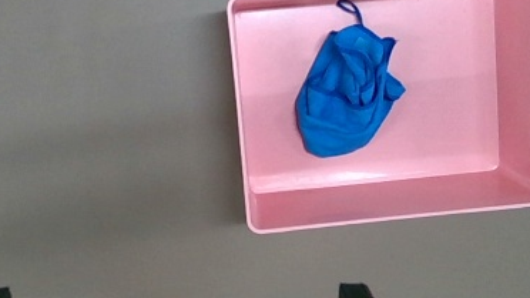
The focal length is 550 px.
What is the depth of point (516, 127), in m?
0.615
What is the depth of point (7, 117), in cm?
64.5
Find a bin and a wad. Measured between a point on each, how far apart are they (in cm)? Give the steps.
Bin: pixel (395, 213), depth ~ 57.1 cm
Wad: pixel (345, 94), depth ~ 60.2 cm
Gap across the image ~ 13.1 cm
Depth gap = 60.2 - 57.1 = 3.1 cm
Straight-line distance = sqrt(gap across the image**2 + depth gap**2) = sqrt(13.1**2 + 3.1**2) = 13.5 cm
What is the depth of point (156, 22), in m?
0.633
